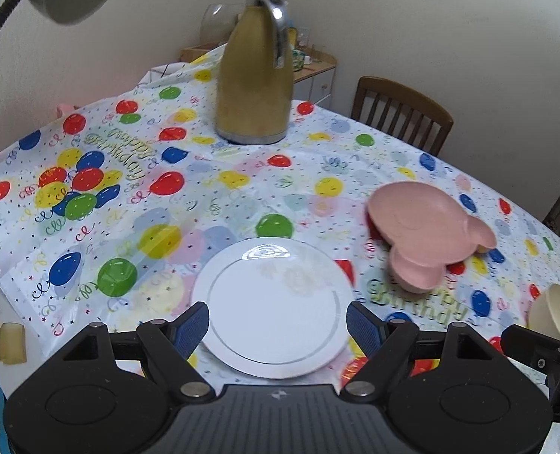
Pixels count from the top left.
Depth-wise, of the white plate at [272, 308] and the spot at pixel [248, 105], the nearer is the white plate at [272, 308].
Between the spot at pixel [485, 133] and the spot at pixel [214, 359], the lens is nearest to the spot at pixel [214, 359].
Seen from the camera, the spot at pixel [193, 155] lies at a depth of 41.0 cm.
